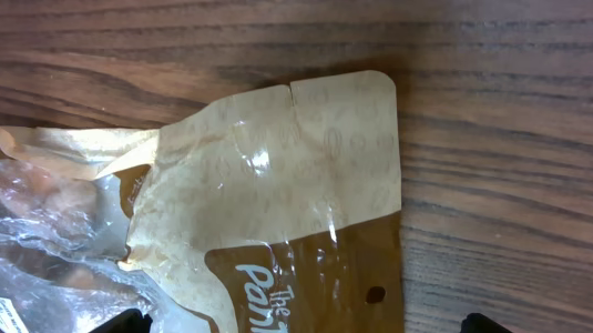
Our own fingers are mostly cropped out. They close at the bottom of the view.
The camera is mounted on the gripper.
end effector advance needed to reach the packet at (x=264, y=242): 2.4 centimeters.
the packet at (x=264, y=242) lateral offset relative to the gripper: Left by 1.5 centimeters.
